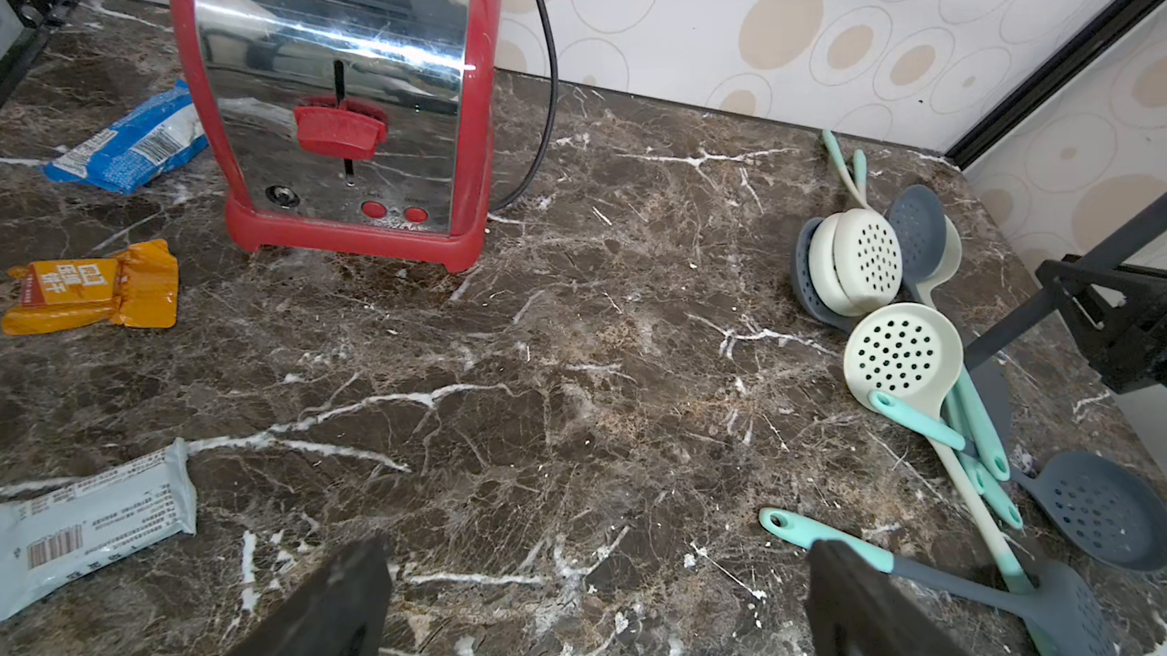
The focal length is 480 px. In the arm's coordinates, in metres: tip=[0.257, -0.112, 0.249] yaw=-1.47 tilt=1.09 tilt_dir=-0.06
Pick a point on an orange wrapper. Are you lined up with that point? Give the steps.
Orange wrapper: at (120, 289)
Going straight down, the gripper lands at: (478, 613)
Gap right in the picture ≈ -0.252 m
Gap up in the picture ≈ 0.164 m
Picture right, in the arm's axes = (cos(yaw), sin(yaw)) = (cos(-1.47), sin(-1.47)) = (0.101, -0.995)
Picture up, in the arm's axes = (-sin(yaw), cos(yaw)) = (0.995, 0.101)
Move = gap right × picture right + gap up × picture up = -0.252 × (0.101, -0.995) + 0.164 × (0.995, 0.101) = (0.138, 0.267) m
Target = tip + move = (0.257, -0.112) + (0.138, 0.267) = (0.395, 0.155) m
Distance to move = √(0.138² + 0.267²) = 0.301 m
Lined up (within 0.02 m)? 0.301 ≥ 0.02, so no
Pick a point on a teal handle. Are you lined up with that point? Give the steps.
Teal handle: at (890, 407)
Going straight down, the gripper lands at: (478, 613)
Gap right in the picture ≈ 0.336 m
Gap up in the picture ≈ 0.146 m
Picture right, in the arm's axes = (cos(yaw), sin(yaw)) = (cos(-1.47), sin(-1.47)) = (0.101, -0.995)
Picture up, in the arm's axes = (-sin(yaw), cos(yaw)) = (0.995, 0.101)
Move = gap right × picture right + gap up × picture up = 0.336 × (0.101, -0.995) + 0.146 × (0.995, 0.101) = (0.179, -0.320) m
Target = tip + move = (0.257, -0.112) + (0.179, -0.320) = (0.436, -0.432) m
Distance to move = √(0.179² + (-0.320)²) = 0.367 m
Lined up (within 0.02 m)? 0.367 ≥ 0.02, so no
